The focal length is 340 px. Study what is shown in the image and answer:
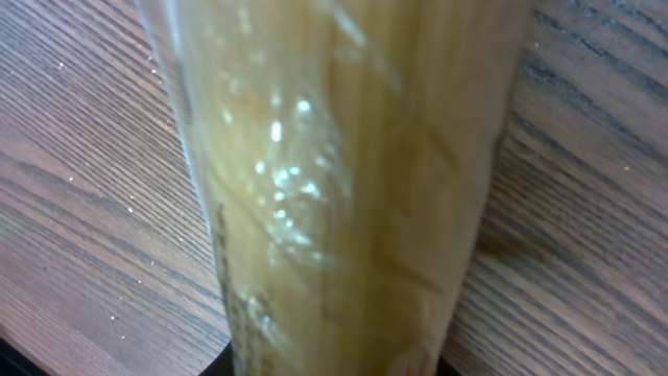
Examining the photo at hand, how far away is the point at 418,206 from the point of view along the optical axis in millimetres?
81

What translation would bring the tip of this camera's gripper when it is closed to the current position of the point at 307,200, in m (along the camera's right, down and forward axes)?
(-0.005, -0.032, -0.019)

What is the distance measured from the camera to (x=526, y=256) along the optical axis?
94 millimetres

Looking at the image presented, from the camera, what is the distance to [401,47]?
70 millimetres

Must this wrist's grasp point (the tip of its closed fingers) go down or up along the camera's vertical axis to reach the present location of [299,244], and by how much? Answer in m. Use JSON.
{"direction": "up", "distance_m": 0.022}

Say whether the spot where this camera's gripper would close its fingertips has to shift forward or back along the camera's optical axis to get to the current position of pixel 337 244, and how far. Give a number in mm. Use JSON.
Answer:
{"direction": "back", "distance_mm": 21}

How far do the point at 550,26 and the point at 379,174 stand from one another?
0.049 m

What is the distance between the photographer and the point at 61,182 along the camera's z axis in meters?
0.152

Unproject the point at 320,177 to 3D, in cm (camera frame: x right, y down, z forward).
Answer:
(-0.2, -0.2, 7.5)

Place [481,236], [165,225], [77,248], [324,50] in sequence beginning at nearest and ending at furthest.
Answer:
[324,50] < [481,236] < [165,225] < [77,248]

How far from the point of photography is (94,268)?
0.170 m

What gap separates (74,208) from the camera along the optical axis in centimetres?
15.6

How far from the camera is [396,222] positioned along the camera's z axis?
7.9cm

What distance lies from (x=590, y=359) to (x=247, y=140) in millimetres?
117

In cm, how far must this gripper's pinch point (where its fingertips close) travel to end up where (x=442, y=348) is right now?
4.9

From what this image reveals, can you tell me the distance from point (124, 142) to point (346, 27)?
0.336 ft

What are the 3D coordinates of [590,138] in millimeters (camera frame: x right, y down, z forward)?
(60, -11, 78)

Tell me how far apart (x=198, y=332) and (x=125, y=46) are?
4.98 inches

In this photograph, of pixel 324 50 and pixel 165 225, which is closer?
pixel 324 50

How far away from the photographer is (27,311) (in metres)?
0.216

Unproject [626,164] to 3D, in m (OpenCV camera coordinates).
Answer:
(0.068, -0.005, 0.078)

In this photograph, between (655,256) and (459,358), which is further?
(459,358)

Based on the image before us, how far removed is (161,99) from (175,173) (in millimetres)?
27

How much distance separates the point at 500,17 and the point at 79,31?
0.430 ft

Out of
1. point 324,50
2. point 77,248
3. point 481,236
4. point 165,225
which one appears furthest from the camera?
point 77,248

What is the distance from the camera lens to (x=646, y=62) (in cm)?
7.0
